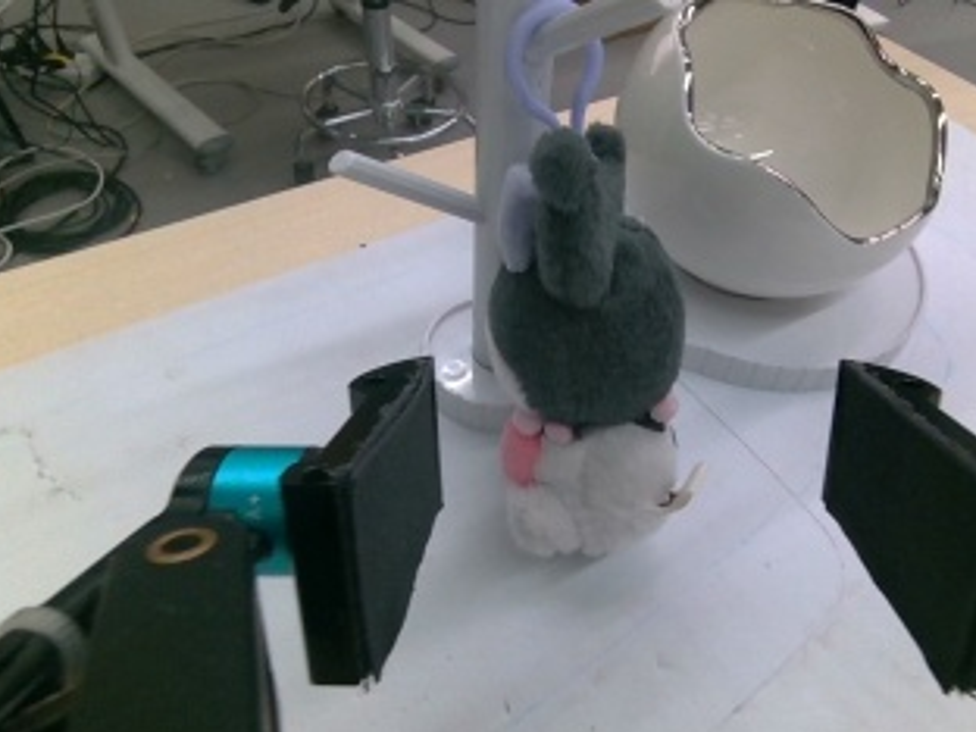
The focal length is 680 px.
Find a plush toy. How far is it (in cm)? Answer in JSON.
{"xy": [586, 317], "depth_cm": 17.0}
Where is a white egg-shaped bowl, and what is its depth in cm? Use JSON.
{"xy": [783, 129], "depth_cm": 31.5}
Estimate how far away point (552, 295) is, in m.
0.168
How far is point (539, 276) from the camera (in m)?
0.170
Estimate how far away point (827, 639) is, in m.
0.219
